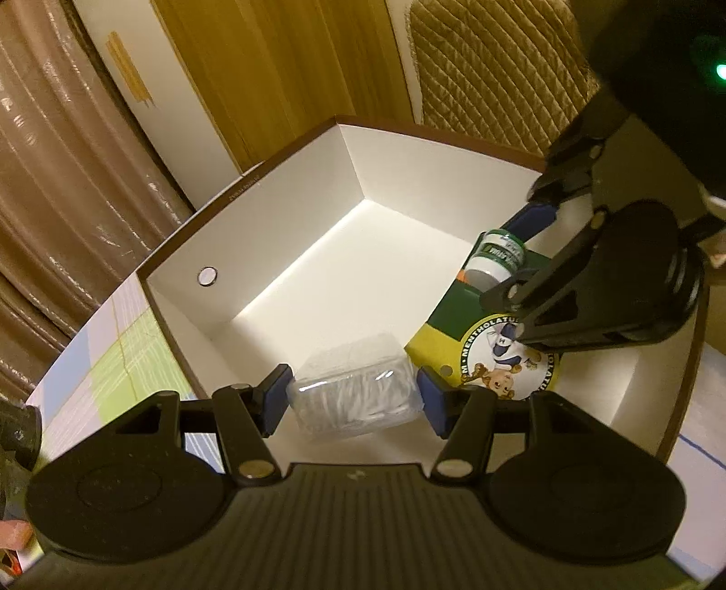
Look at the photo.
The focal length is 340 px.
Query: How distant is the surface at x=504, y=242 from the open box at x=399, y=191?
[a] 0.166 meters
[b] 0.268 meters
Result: a
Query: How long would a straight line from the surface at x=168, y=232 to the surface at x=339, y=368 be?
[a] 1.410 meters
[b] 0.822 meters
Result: a
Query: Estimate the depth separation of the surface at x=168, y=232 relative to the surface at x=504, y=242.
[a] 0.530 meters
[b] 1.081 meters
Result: b
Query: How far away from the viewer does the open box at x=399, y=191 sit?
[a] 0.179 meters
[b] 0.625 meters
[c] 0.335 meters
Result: c
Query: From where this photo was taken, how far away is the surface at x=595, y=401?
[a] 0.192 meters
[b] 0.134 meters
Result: a
